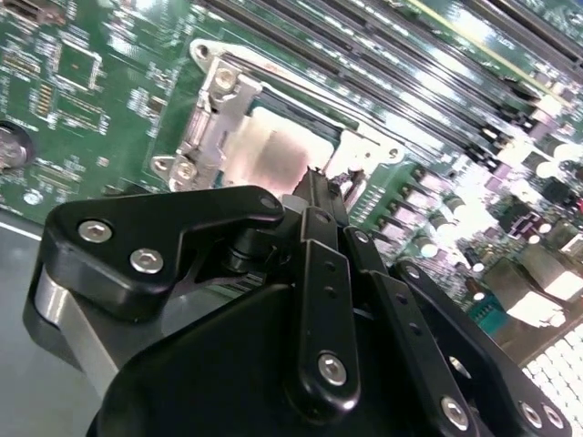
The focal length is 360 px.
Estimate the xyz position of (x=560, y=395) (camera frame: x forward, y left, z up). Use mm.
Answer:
(169, -128, -85)

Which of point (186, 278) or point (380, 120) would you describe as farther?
point (380, 120)

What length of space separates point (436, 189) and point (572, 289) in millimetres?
83

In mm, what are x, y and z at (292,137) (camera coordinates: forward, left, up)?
(157, -1, 34)

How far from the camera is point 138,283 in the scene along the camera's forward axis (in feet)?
0.218

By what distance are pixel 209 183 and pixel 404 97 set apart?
0.095 meters

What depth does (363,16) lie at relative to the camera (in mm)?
137

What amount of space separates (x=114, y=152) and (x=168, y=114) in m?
0.034

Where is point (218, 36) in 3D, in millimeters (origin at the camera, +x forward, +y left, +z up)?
(143, 29, 72)

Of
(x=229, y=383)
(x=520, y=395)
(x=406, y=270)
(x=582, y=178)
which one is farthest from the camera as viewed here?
(x=582, y=178)

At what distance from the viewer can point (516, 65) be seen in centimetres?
14.7

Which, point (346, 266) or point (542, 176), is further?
point (542, 176)

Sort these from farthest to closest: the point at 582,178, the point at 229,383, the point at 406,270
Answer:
the point at 582,178
the point at 406,270
the point at 229,383

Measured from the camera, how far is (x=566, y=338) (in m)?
0.177

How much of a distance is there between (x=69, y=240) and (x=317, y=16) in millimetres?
119

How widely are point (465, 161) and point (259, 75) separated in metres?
0.104

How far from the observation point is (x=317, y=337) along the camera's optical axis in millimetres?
68

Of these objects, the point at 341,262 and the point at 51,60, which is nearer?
the point at 341,262

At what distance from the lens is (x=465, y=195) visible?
0.179 m

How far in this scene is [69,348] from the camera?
7.7 cm

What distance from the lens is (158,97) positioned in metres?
0.156

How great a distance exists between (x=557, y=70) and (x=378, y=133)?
76 millimetres

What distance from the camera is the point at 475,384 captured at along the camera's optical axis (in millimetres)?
91
